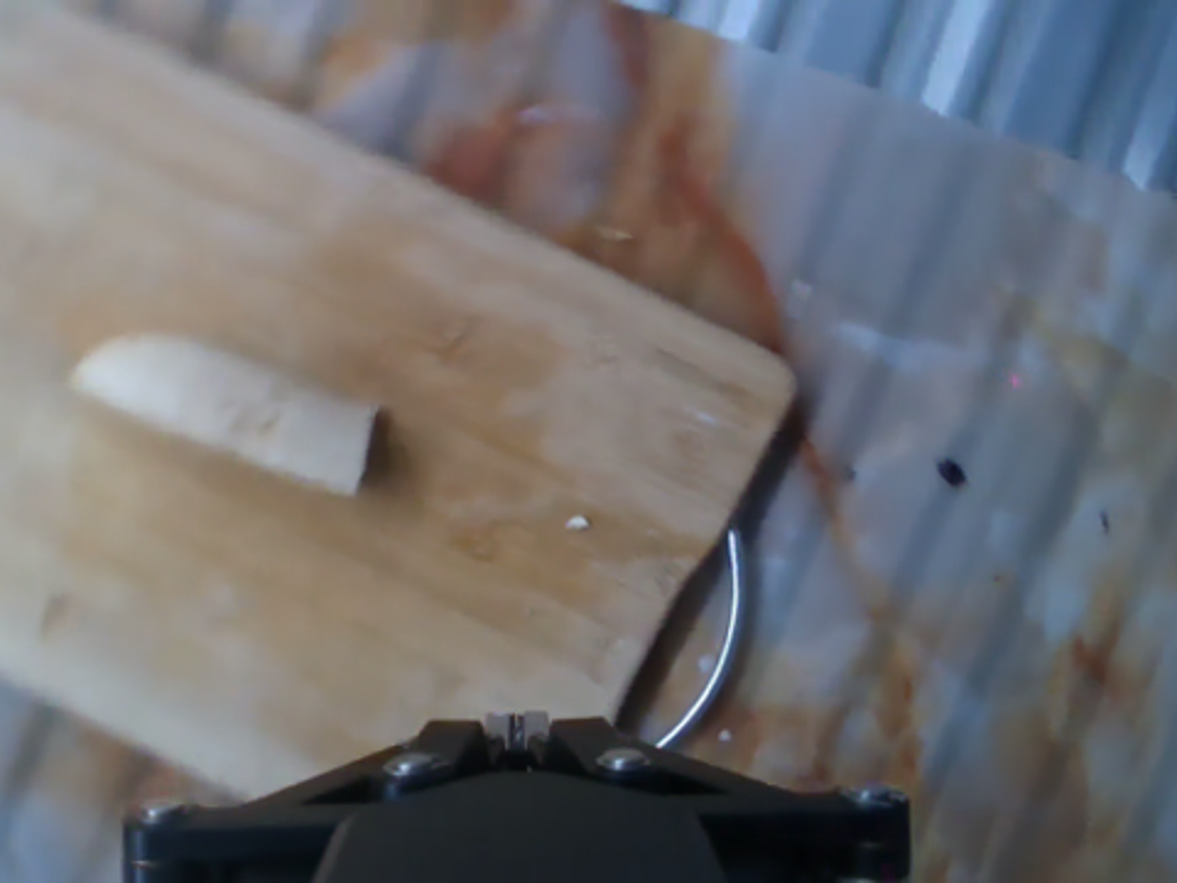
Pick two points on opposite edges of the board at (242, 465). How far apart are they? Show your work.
Real size ≈ 22.9 cm
Edges: (112, 730), (391, 167)
Size in the image = sqrt((391 - 112)^2 + (730 - 167)^2) = 628 px
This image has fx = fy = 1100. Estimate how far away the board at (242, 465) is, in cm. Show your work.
Distance = focal length * real size / size in the image = 1100 * 22.9 / 628 = 40.1 cm
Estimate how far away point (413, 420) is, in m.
0.403
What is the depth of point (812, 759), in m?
0.423
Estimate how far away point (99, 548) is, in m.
0.404
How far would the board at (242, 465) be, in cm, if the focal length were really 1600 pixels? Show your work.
Distance = focal length * real size / size in the image = 1600 * 22.9 / 628 = 58.3 cm
